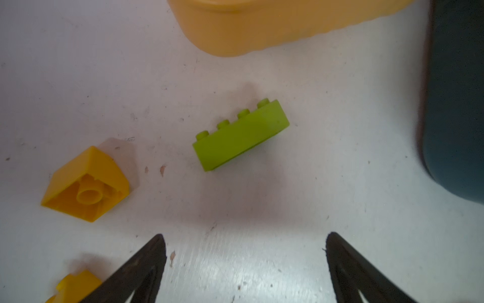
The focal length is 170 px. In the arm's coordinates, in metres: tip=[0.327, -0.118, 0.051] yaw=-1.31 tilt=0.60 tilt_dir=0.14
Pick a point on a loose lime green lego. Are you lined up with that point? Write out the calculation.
Loose lime green lego: pixel (240, 134)
Spot straight below the gripper: (237, 224)
Offset right in the image ≈ 0.000 m
Offset up in the image ≈ 0.062 m
Image right, in the arm's axes = (cos(yaw), sin(yaw)) = (cos(-1.31), sin(-1.31)) = (0.258, -0.966)
Image up, in the arm's axes = (-sin(yaw), cos(yaw)) = (0.966, 0.258)
Move = offset right · image right + offset up · image up = 0.000 · (0.258, -0.966) + 0.062 · (0.966, 0.258) = (0.060, 0.016) m
New position = tip + move = (0.327, -0.118) + (0.060, 0.016) = (0.387, -0.102) m
Distance to move = √(0.060² + 0.016²) = 0.062 m
Lined up (within 0.02 m)? 0.062 ≥ 0.02, so no
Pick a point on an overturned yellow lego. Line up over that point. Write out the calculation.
Overturned yellow lego: pixel (86, 186)
Spot straight below the gripper: (237, 224)
Offset right in the image ≈ -0.100 m
Offset up in the image ≈ 0.031 m
Image right, in the arm's axes = (cos(yaw), sin(yaw)) = (cos(-1.31), sin(-1.31)) = (0.258, -0.966)
Image up, in the arm's axes = (-sin(yaw), cos(yaw)) = (0.966, 0.258)
Move = offset right · image right + offset up · image up = -0.100 · (0.258, -0.966) + 0.031 · (0.966, 0.258) = (0.004, 0.105) m
New position = tip + move = (0.327, -0.118) + (0.004, 0.105) = (0.331, -0.013) m
Distance to move = √(0.004² + 0.105²) = 0.105 m
Already lined up (within 0.02 m)? 0.105 ≥ 0.02, so no
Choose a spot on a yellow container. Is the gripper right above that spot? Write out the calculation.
Yellow container: pixel (262, 26)
Spot straight below the gripper: (237, 224)
Offset right in the image ≈ 0.013 m
Offset up in the image ≈ 0.126 m
Image right, in the arm's axes = (cos(yaw), sin(yaw)) = (cos(-1.31), sin(-1.31)) = (0.258, -0.966)
Image up, in the arm's axes = (-sin(yaw), cos(yaw)) = (0.966, 0.258)
Move = offset right · image right + offset up · image up = 0.013 · (0.258, -0.966) + 0.126 · (0.966, 0.258) = (0.125, 0.020) m
New position = tip + move = (0.327, -0.118) + (0.125, 0.020) = (0.452, -0.098) m
Distance to move = √(0.125² + 0.020²) = 0.127 m
Lined up (within 0.02 m)? 0.127 ≥ 0.02, so no
